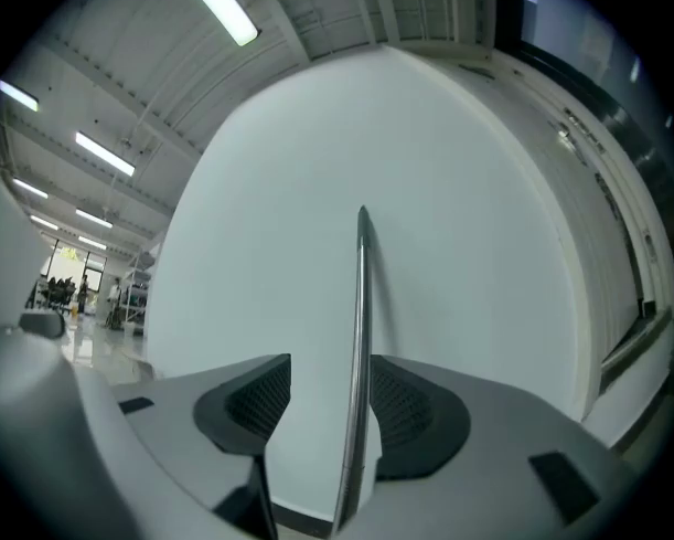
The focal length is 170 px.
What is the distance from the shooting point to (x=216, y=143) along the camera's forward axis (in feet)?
2.717

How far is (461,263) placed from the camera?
0.245 metres

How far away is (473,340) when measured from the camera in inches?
8.33

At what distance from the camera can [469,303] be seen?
0.745 feet

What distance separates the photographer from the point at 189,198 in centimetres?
68.7

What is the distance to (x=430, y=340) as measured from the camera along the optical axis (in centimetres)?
23.0
